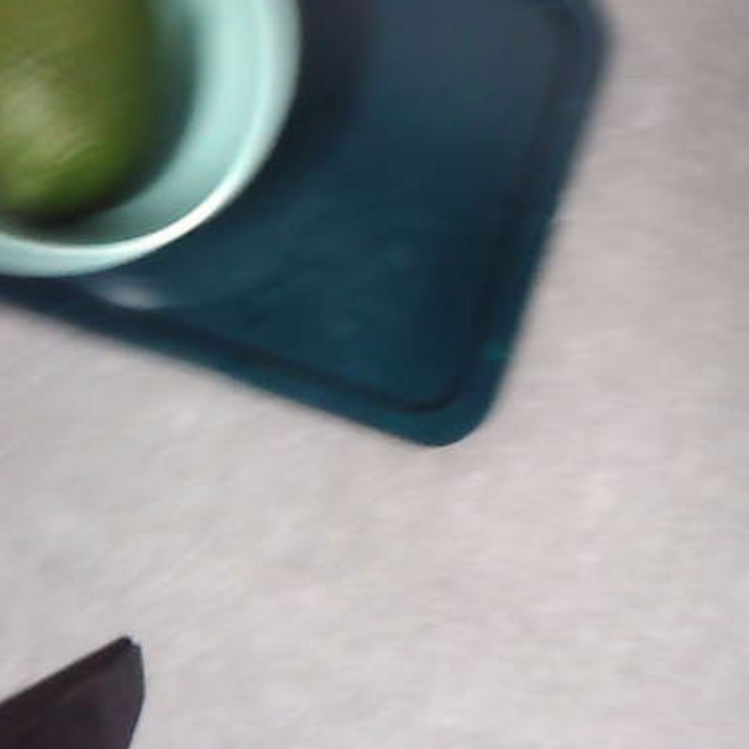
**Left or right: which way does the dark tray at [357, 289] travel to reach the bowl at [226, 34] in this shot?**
left

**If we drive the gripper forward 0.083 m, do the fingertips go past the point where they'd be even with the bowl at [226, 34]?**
no

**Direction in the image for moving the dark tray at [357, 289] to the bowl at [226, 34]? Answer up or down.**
up

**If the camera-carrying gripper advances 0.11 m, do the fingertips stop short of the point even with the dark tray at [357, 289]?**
yes

